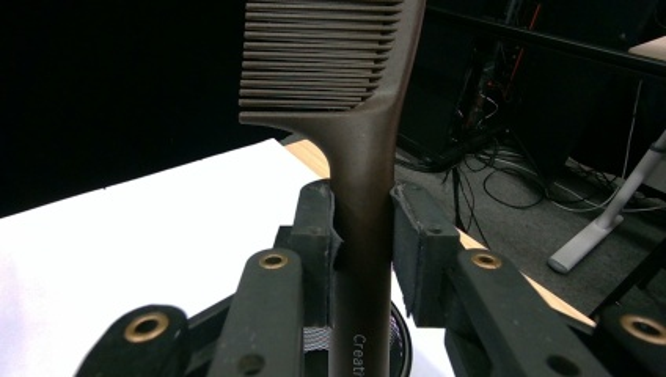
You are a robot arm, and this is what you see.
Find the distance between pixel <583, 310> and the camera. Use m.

Its depth is about 1.059 meters.

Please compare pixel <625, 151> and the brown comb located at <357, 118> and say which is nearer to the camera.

The nearer one is the brown comb located at <357, 118>.

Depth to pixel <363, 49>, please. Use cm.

Roughly 7.8 centimeters from the viewpoint.

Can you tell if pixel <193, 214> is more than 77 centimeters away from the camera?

No

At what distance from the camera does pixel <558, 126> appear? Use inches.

About 53.8 inches from the camera.

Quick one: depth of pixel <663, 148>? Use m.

It's roughly 1.088 meters from the lens.

